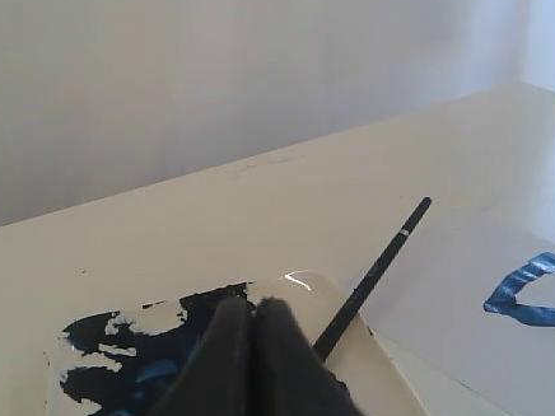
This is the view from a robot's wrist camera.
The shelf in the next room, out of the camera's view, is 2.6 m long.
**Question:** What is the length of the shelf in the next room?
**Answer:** 2.6 m

**Question:** Give the depth of the plate at 400,411 relative to the camera.
**Answer:** About 424 millimeters.

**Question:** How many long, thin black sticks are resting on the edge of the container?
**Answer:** Just one.

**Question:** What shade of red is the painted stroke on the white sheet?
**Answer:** The stroke on the sheet is blue, not red.

**Question:** Give the 3D distance separating the plate at 400,411 and pixel 200,185.
**Answer:** Estimated: 387 millimeters.

**Question:** camera to pixel 287,160 distance pls
**Answer:** Looks like 801 millimeters.

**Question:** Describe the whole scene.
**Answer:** A shallow cream-coloured tray smeared with dark paint sits on a pale tabletop, with a slim handle leaning over its edge. To the right is a white sheet with a blue painted stroke, and a plain pale surface rises behind the table. Dark gripper fingers reach in from the bottom of the view.

